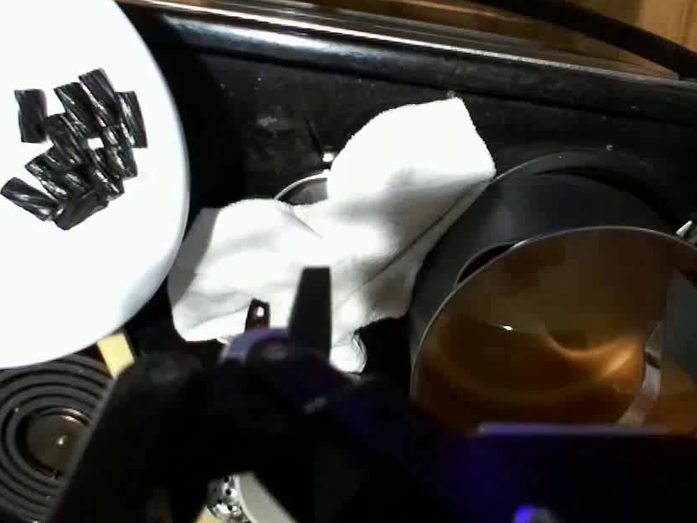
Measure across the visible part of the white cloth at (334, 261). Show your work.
Actual size ≈ 27.4 cm
Edge pixels: (189, 340), (493, 175)
Apparent size = √((493 − 189)² + (340 − 175)²) = 346 px
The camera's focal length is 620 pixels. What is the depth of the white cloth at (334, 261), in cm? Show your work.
Distance from the camera = focal length × actual size / apparent size = 620 × 27.4 / 346 = 49.1 cm
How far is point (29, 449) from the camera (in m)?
0.563
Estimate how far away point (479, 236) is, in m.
0.401
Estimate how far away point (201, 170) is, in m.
0.492
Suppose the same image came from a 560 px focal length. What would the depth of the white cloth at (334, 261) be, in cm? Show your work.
Distance from the camera = focal length × actual size / apparent size = 560 × 27.4 / 346 = 44.3 cm
